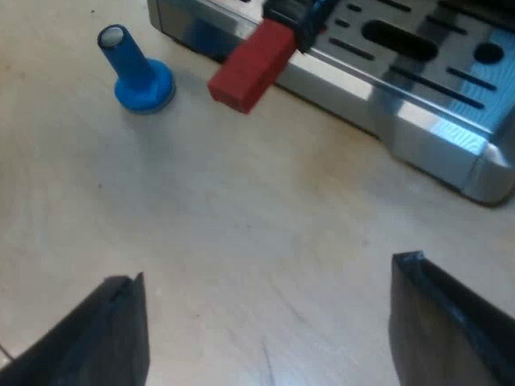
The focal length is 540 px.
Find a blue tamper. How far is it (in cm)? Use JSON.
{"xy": [145, 82], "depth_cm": 44.6}
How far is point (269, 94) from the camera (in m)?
0.44
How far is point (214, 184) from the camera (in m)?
0.42
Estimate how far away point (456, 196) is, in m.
0.38
